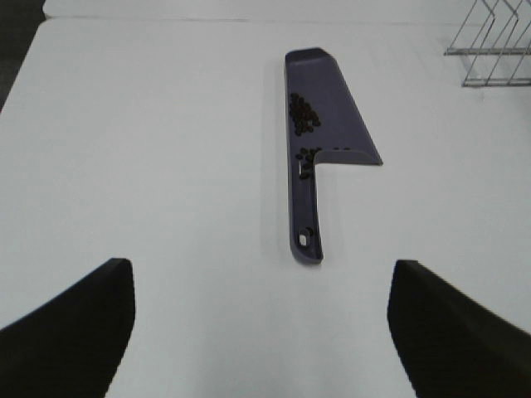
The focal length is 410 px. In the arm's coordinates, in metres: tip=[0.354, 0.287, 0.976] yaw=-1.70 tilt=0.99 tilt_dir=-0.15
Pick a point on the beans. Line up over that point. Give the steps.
Beans: pixel (304, 114)
Spot straight below the gripper: below the picture
Error right in the picture ≈ 0.057 m
Error up in the picture ≈ 0.277 m
Picture right, in the arm's axes = (cos(yaw), sin(yaw)) = (cos(-1.70), sin(-1.70)) = (-0.129, -0.992)
Picture up, in the arm's axes = (-sin(yaw), cos(yaw)) = (0.992, -0.129)
Move = error right · picture right + error up · picture up = 0.057 · (-0.129, -0.992) + 0.277 · (0.992, -0.129) = (0.267, -0.092) m
New position = tip + move = (0.354, 0.287) + (0.267, -0.092) = (0.621, 0.195) m
Distance to move = √(0.267² + (-0.092)²) = 0.282 m
Lined up to begin with (within 0.02 m)? 0.282 ≥ 0.02, so no
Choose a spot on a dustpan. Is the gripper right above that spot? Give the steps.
Dustpan: pixel (327, 99)
Spot straight below the gripper: below the picture
Error right in the picture ≈ 0.085 m
Error up in the picture ≈ 0.305 m
Picture right, in the arm's axes = (cos(yaw), sin(yaw)) = (cos(-1.70), sin(-1.70)) = (-0.129, -0.992)
Picture up, in the arm's axes = (-sin(yaw), cos(yaw)) = (0.992, -0.129)
Move = error right · picture right + error up · picture up = 0.085 · (-0.129, -0.992) + 0.305 · (0.992, -0.129) = (0.292, -0.124) m
New position = tip + move = (0.354, 0.287) + (0.292, -0.124) = (0.646, 0.163) m
Distance to move = √(0.292² + (-0.124)²) = 0.317 m
Lined up (within 0.02 m)? 0.317 ≥ 0.02, so no
